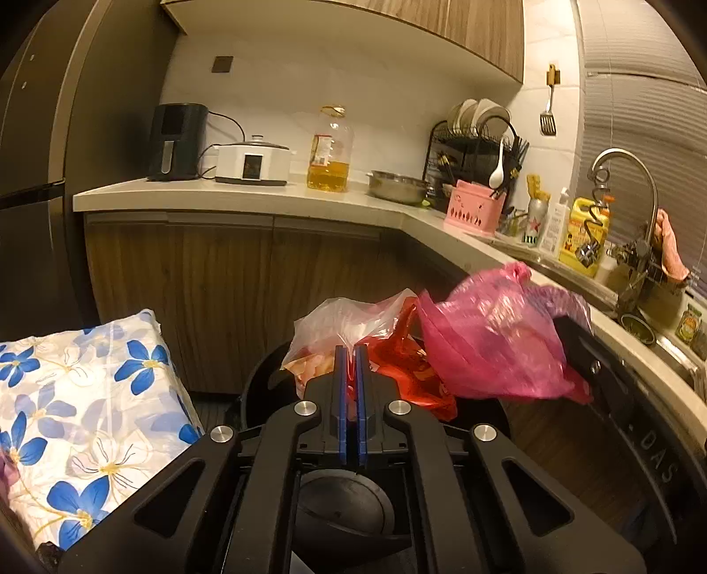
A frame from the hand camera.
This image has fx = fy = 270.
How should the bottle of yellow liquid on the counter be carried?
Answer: Upright, with a firm grip
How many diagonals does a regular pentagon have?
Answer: Five diagonals
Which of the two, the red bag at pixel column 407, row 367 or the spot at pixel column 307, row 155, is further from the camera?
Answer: The spot at pixel column 307, row 155.
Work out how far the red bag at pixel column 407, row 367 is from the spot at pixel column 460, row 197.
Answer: 70.4cm.
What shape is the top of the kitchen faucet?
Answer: A curved arch
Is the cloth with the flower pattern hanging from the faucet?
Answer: No, the flowered cloth is at the lower left, away from the faucet.
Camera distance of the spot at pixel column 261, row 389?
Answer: 20.8cm.
